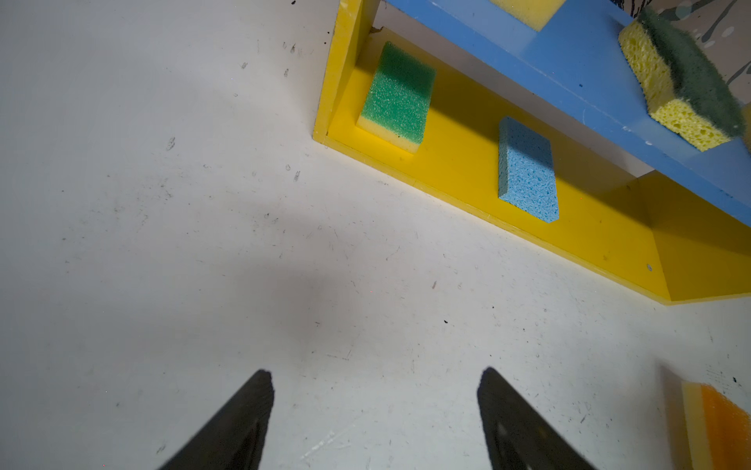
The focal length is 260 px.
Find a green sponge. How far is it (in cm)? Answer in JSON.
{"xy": [397, 103], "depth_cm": 27.3}
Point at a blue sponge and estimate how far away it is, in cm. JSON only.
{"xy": [525, 157], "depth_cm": 32.9}
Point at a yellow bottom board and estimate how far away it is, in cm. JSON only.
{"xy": [600, 234], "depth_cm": 35.2}
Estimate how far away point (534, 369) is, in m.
0.26
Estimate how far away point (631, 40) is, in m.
0.22
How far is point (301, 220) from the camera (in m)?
0.23
